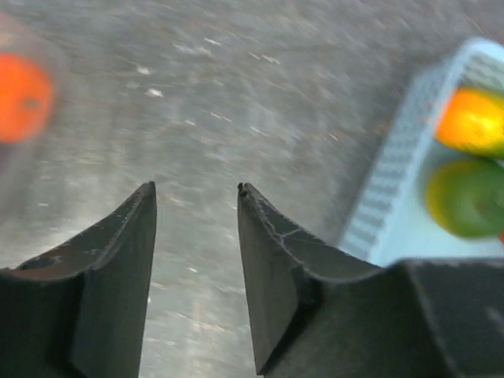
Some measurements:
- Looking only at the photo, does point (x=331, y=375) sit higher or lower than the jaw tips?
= lower
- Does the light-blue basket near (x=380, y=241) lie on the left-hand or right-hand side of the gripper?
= right
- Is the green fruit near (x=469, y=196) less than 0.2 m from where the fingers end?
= no
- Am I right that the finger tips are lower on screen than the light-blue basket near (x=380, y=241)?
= no
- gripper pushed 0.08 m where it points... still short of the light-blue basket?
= no
